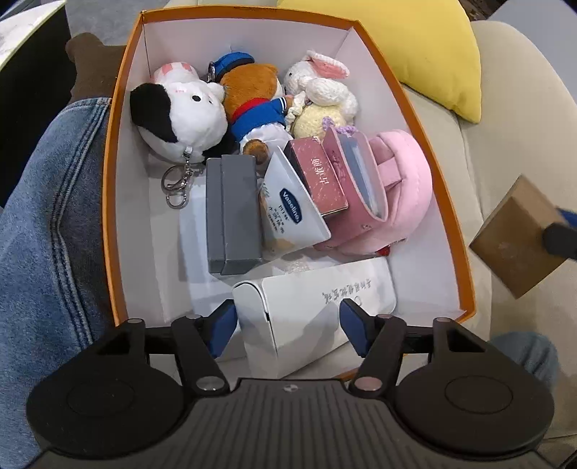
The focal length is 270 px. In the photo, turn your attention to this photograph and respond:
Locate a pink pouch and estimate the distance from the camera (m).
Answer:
[396, 191], 0.160 m

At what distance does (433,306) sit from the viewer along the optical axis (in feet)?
0.603

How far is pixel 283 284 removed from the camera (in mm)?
132

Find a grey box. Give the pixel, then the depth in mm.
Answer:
[232, 213], 161 mm

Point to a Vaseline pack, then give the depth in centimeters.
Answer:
(292, 207), 14.9 centimeters

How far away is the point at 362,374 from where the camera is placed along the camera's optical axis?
0.061 m

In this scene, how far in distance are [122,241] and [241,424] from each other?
0.117 metres

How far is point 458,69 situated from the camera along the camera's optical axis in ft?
1.107

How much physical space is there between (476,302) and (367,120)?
297 millimetres

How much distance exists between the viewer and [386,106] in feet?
0.661

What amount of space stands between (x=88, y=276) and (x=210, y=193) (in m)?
0.095

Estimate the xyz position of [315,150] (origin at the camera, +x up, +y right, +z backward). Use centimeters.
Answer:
(6.0, 1.9, -17.1)

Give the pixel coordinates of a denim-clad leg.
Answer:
[47, 216]

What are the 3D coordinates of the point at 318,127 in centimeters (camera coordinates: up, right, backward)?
(9.7, 2.8, -21.6)

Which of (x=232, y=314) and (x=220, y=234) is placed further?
(x=220, y=234)

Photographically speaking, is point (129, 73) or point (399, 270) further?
point (399, 270)

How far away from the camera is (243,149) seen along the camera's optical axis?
0.193 meters

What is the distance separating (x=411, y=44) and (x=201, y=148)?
0.383m

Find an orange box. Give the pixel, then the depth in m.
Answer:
[458,252], 0.161 m

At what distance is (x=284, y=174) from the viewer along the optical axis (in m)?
0.144

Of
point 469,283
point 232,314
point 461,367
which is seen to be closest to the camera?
point 461,367

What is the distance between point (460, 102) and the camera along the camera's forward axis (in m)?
0.382

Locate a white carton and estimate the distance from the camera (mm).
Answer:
(317, 307), 139 mm
